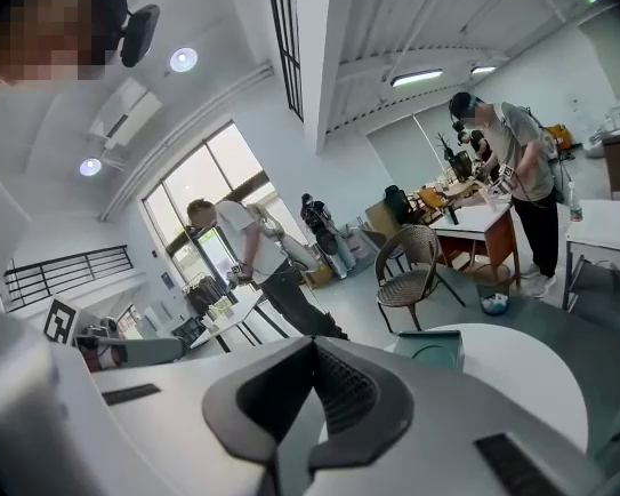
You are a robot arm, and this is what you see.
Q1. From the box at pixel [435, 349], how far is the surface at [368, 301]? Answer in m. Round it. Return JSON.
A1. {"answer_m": 1.8}

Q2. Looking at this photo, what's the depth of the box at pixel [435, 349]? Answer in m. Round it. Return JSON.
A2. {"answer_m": 0.3}

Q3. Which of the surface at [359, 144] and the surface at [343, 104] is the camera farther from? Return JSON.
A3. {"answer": "surface at [359, 144]"}

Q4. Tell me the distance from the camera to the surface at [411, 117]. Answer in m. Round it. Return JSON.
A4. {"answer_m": 3.7}

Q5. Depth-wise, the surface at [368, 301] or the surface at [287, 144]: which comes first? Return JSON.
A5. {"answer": "surface at [368, 301]"}

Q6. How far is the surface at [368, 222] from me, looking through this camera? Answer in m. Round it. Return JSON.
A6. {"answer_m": 3.9}

